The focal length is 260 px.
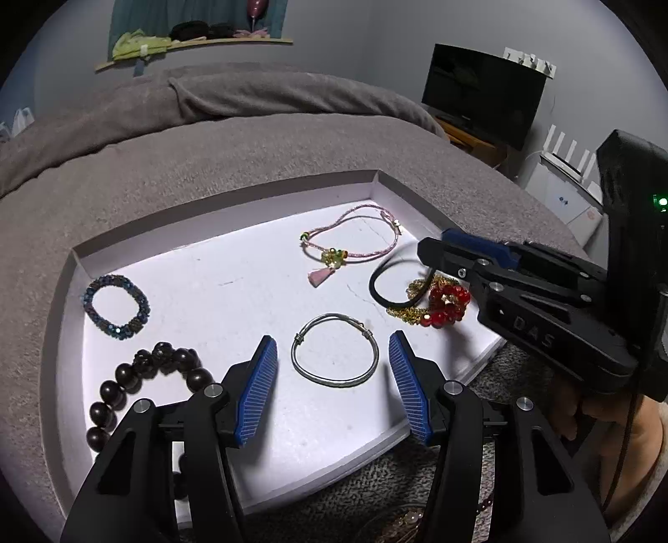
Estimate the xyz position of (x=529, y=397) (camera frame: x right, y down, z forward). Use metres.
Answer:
(0.135, 0.084, 0.124)

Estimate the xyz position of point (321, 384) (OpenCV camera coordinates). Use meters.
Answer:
(-0.006, 0.056, 0.125)

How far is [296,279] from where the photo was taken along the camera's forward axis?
17.3cm

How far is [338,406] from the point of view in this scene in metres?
0.12

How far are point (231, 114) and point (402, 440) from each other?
0.65 m

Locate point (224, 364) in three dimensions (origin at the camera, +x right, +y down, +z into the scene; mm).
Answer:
(-60, 48, 125)

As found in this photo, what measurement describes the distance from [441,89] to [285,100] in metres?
1.15

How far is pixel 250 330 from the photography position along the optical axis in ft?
0.47

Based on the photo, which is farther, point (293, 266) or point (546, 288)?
point (293, 266)

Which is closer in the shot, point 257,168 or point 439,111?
point 257,168

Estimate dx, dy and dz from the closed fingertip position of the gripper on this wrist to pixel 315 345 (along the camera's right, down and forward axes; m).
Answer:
(-0.011, 0.005, 0.011)

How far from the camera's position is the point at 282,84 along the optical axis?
505mm

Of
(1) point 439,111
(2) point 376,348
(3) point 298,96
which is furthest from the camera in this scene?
(1) point 439,111

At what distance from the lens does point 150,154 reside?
321 mm

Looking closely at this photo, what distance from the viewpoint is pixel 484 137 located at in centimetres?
103.6

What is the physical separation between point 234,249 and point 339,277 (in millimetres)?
83

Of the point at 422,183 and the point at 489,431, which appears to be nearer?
the point at 489,431

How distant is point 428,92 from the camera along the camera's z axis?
3.918 ft

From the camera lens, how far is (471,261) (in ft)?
0.42

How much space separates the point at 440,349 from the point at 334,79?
73.1 centimetres

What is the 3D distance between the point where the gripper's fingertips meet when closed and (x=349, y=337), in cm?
2.0

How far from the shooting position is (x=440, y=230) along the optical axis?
0.20 m

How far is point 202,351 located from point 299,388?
5.9 centimetres

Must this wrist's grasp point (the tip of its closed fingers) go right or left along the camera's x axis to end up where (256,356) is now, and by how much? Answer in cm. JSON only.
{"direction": "left", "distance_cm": 3.3}

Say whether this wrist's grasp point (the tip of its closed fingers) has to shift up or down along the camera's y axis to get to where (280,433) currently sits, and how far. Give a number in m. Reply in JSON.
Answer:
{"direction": "down", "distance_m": 0.041}

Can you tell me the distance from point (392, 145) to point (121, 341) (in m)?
0.50

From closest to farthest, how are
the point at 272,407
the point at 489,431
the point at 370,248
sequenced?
the point at 489,431, the point at 272,407, the point at 370,248
